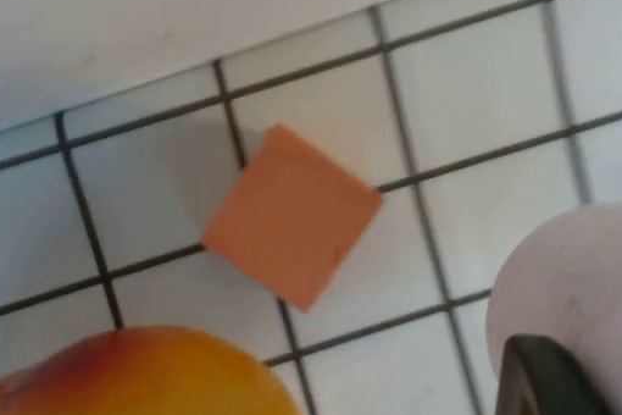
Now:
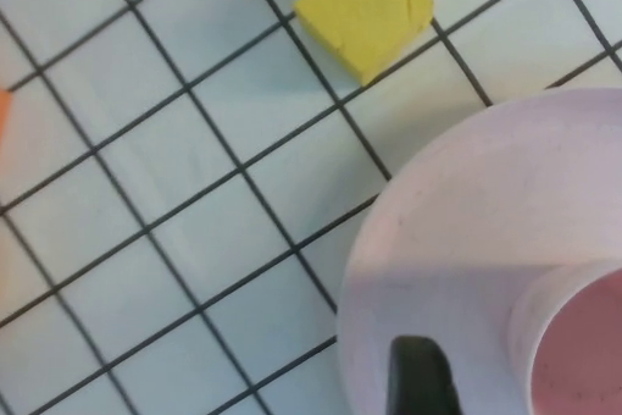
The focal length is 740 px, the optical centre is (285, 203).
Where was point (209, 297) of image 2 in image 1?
out of view
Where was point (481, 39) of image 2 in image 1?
out of view
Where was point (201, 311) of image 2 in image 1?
out of view
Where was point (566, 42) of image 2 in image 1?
out of view
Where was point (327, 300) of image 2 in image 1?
out of view
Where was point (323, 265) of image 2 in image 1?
out of view
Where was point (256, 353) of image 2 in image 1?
out of view
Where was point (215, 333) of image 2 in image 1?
out of view
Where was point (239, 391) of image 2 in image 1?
out of view
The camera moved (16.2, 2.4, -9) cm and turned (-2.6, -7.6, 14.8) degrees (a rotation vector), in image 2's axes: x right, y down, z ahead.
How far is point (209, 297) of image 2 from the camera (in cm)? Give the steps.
Same point in image 1: out of view, so can't triangulate
Depth ≈ 31.4 cm
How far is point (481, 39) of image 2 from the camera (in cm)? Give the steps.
Same point in image 1: out of view, so can't triangulate
Depth ≈ 29.4 cm
